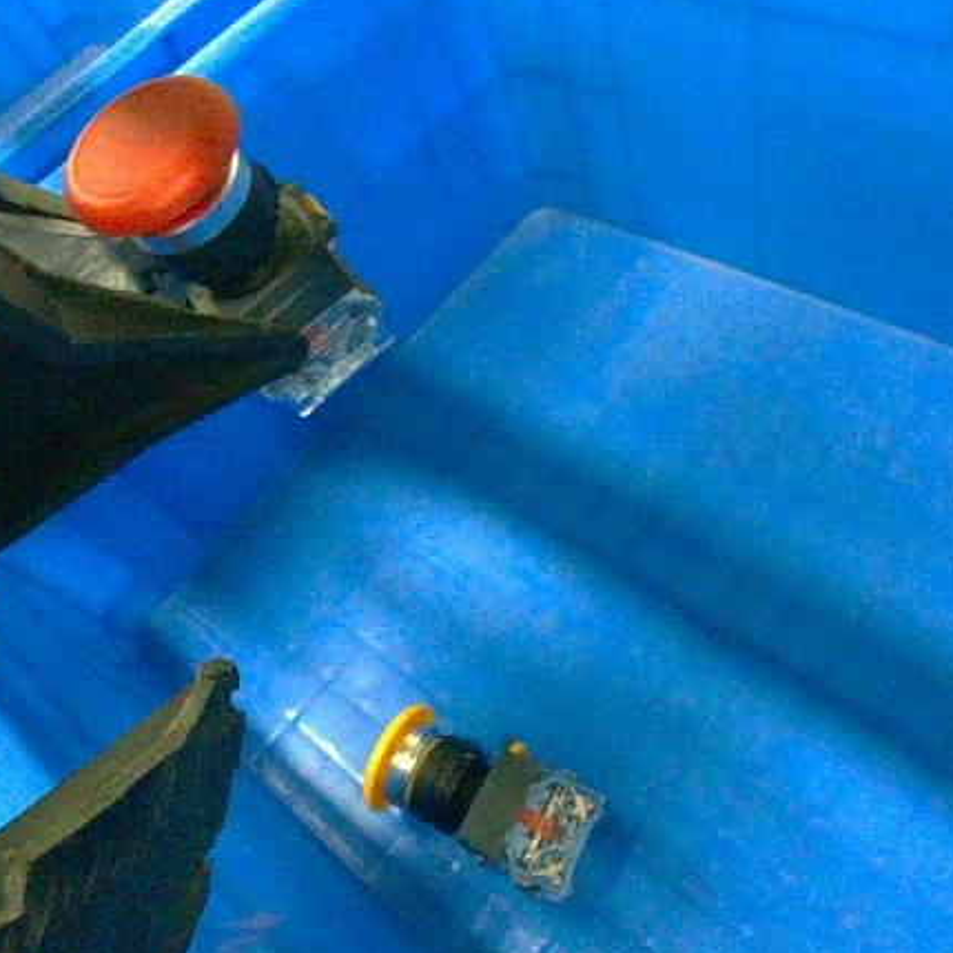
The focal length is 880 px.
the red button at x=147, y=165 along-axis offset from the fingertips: 3.9 inches.
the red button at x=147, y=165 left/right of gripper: Left.
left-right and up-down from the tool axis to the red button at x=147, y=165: 3.2 inches left, 1.7 inches up.
